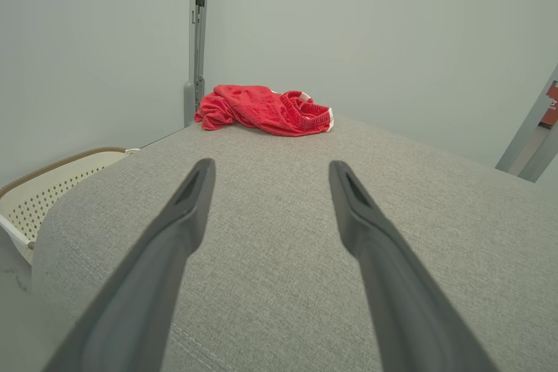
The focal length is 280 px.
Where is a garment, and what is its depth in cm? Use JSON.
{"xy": [263, 110], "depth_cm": 43.2}
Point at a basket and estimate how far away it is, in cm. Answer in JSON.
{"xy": [48, 192], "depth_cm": 62.8}
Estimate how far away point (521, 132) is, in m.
0.667
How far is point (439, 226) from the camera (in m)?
0.303
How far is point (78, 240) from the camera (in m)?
0.269
